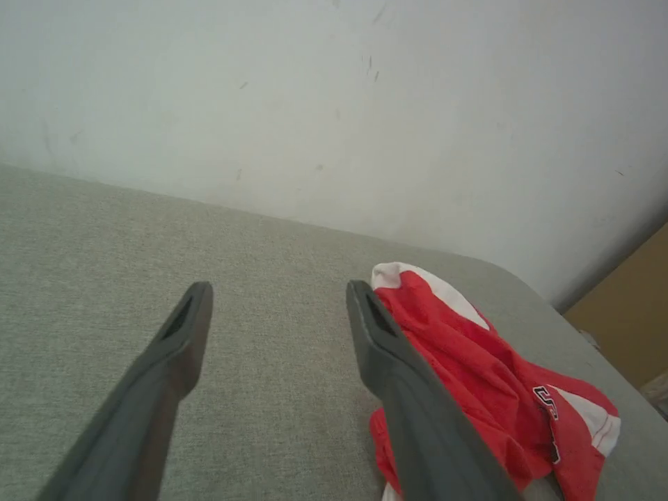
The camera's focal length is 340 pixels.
The depth at the garment at (x=476, y=361) is 9.9in.
Looking through the camera, the point at (x=243, y=338) is about 9.6in away.
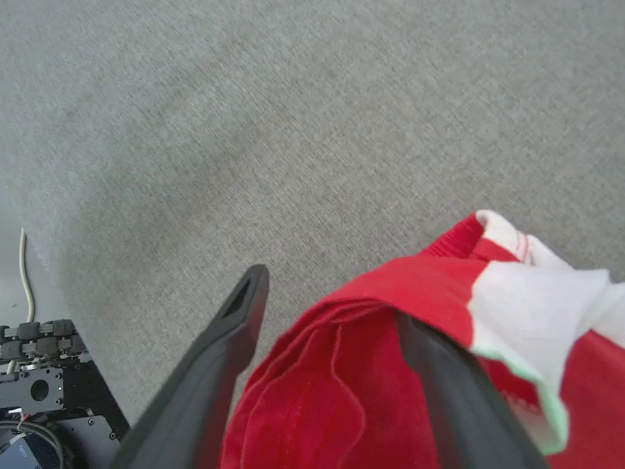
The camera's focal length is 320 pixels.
The depth at the point at (x=6, y=374) is 15.9in.
Looking through the camera, the point at (x=277, y=280) is about 6.3in away.
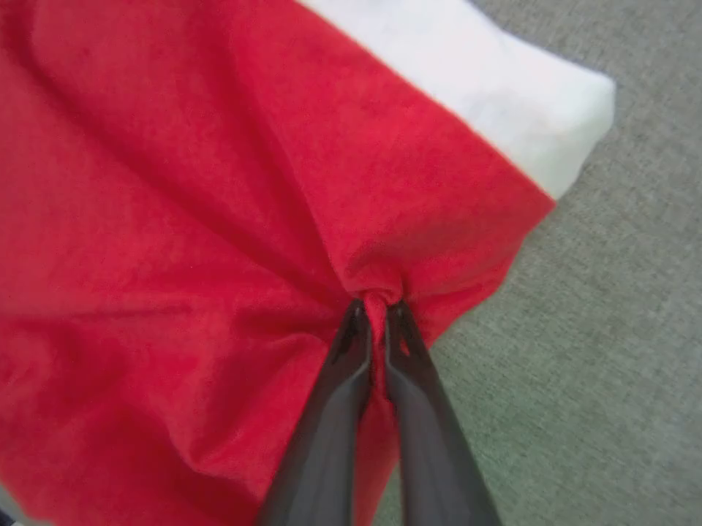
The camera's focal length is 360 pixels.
The depth at the point at (x=622, y=42) is 4.0in.
Looking through the camera, the point at (x=646, y=50) is about 4.0in away.
